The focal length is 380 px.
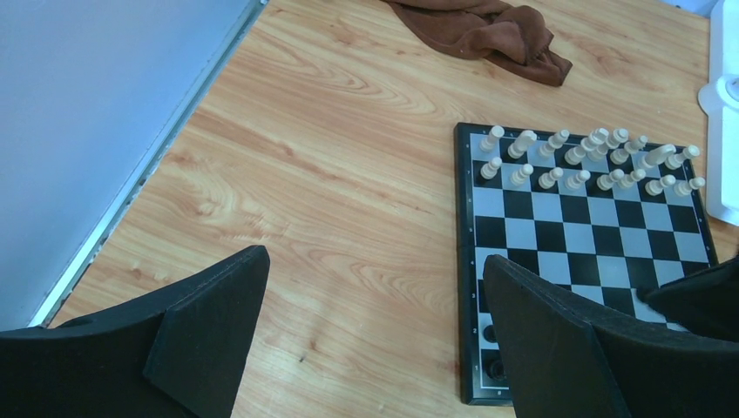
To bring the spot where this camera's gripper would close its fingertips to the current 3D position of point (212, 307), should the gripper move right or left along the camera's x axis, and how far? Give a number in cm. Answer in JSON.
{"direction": "left", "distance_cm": 4.4}

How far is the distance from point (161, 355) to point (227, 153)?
343 mm

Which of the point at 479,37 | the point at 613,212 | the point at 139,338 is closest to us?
the point at 139,338

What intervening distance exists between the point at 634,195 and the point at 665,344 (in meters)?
0.420

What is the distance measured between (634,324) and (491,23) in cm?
48.2

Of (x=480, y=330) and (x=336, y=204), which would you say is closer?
(x=480, y=330)

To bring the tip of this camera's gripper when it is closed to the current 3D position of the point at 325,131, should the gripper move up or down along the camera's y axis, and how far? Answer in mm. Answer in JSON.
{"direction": "up", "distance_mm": 107}

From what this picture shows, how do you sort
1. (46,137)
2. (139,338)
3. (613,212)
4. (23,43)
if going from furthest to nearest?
(613,212) → (46,137) → (23,43) → (139,338)

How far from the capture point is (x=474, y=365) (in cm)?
33.0

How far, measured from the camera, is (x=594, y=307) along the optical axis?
9.1 cm

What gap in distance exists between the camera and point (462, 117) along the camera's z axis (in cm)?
43.8

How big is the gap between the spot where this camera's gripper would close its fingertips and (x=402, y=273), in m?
0.224

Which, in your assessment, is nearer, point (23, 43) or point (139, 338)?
point (139, 338)

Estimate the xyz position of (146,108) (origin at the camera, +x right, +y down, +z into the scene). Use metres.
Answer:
(-0.242, -0.110, 0.393)

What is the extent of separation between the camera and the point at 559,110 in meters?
0.457

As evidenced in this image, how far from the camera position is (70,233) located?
0.361 metres

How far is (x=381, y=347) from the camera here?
343 mm

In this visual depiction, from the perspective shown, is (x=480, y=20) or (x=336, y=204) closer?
(x=336, y=204)

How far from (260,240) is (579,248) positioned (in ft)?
1.045

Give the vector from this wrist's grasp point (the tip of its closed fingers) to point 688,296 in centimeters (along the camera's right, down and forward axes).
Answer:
(19.8, 3.4, 8.5)

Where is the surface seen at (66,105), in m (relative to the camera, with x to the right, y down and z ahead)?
(-0.259, -0.090, 0.310)

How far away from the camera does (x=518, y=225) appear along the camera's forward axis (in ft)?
1.249

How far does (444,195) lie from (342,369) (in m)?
0.200

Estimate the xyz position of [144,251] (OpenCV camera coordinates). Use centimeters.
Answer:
(-21.7, 3.6, 34.8)

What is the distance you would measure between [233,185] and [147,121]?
12.5cm

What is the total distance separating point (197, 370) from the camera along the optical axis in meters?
0.094

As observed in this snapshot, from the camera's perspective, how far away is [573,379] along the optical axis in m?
0.080
